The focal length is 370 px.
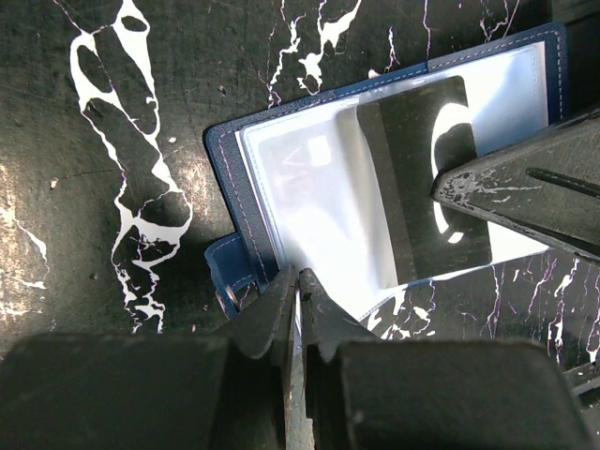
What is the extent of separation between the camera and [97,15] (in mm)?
113

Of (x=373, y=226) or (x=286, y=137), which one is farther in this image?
(x=373, y=226)

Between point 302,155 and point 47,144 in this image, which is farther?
point 302,155

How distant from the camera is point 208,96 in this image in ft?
0.43

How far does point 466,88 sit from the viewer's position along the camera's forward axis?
0.15 meters

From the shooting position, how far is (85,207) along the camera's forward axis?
120mm

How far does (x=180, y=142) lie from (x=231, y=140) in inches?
0.71

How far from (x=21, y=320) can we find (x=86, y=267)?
2.5cm

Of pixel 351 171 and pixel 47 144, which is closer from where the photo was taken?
pixel 47 144

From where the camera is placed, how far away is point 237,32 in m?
0.13

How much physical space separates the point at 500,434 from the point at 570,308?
31.7 centimetres

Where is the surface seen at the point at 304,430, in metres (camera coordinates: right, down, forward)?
(0.001, 0.099, 0.177)

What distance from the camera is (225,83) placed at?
0.13 metres

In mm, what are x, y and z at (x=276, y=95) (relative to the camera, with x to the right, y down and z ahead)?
(-10, -52, 143)

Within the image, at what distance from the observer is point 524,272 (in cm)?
24.2

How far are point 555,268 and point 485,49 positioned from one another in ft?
0.60

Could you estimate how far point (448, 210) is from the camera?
0.540ft
